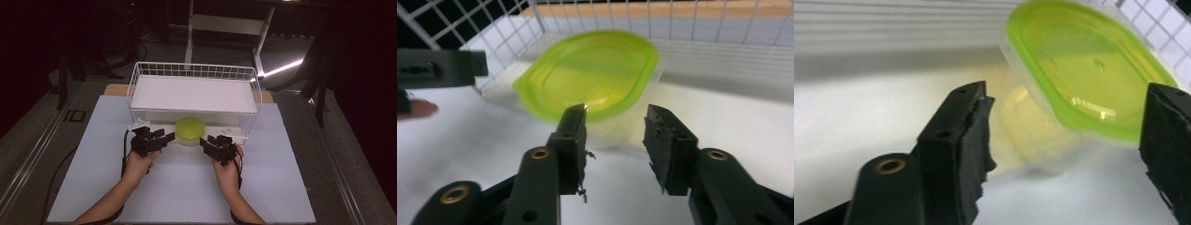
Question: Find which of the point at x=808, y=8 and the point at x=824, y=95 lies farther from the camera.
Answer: point at x=808, y=8

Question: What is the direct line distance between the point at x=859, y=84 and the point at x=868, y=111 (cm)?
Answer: 1.8

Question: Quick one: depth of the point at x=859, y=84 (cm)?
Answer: 18.3

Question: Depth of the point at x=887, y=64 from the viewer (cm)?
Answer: 19.8

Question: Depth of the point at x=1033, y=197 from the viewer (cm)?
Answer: 19.6

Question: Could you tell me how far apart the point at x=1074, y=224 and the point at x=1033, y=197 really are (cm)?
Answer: 2.9

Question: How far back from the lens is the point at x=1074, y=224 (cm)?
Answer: 19.3

